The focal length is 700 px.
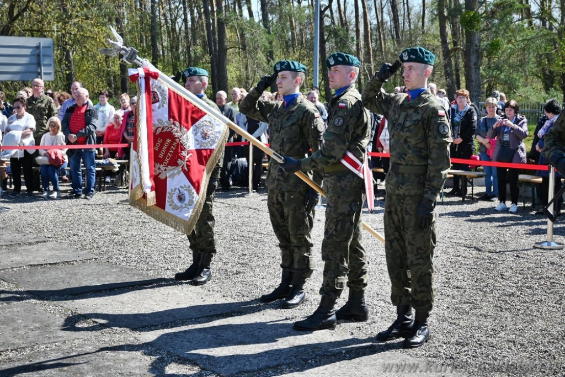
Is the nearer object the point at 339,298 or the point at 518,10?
the point at 339,298

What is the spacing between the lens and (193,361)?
4828 millimetres

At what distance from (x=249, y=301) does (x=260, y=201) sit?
22.4 ft

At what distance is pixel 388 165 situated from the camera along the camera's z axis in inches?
541

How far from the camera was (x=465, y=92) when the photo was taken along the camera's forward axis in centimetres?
1345

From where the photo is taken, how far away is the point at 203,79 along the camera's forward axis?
6949 millimetres

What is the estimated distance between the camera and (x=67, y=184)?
1606cm

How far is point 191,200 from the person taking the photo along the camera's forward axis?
6.43m

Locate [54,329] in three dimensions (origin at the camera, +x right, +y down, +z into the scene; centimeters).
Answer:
(-180, 112, 554)

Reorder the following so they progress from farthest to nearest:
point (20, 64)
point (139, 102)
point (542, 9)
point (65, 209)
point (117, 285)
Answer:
1. point (542, 9)
2. point (20, 64)
3. point (65, 209)
4. point (117, 285)
5. point (139, 102)

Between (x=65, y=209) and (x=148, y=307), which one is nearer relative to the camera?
(x=148, y=307)

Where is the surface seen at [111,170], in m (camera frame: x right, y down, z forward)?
(-3.88, -0.40, 15.88)

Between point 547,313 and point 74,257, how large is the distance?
5256mm

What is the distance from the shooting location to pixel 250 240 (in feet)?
30.3

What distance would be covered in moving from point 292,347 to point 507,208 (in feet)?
26.0

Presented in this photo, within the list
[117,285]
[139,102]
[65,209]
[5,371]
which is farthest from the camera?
[65,209]

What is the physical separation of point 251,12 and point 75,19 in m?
13.9

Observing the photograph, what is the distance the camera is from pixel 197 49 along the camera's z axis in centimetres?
3638

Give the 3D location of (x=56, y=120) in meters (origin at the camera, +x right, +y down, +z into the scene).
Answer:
(-4.46, -1.34, 13.75)

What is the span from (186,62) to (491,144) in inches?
1118

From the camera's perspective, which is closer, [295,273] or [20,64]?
[295,273]

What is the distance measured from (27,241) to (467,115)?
835cm

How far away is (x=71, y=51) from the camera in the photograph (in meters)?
25.6
